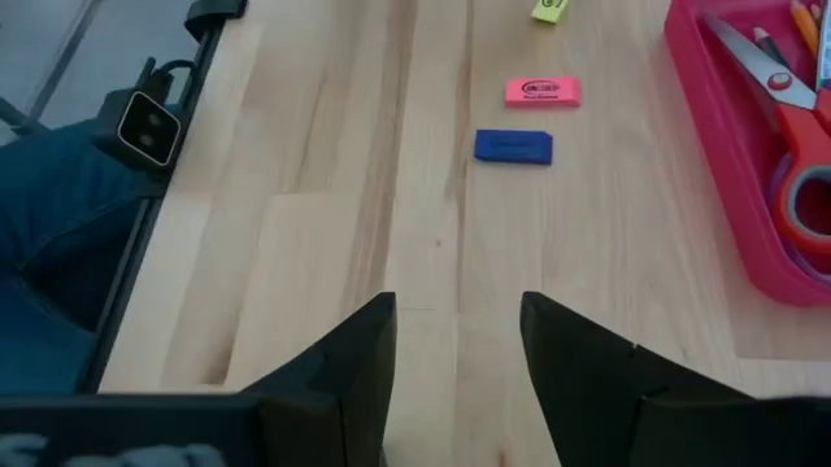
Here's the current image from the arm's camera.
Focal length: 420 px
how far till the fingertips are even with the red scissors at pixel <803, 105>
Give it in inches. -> 5.6 inches
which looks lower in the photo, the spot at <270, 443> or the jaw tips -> the spot at <270, 443>
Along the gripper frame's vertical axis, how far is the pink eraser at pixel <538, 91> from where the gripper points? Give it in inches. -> 1.9 inches up
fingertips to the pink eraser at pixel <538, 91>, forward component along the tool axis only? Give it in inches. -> 8.1 inches
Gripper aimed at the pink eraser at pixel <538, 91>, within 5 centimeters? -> no
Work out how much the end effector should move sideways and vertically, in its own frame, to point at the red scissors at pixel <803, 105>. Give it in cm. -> 19.8 centimeters right; 4.3 centimeters up
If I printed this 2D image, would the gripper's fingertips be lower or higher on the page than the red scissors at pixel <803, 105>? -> lower
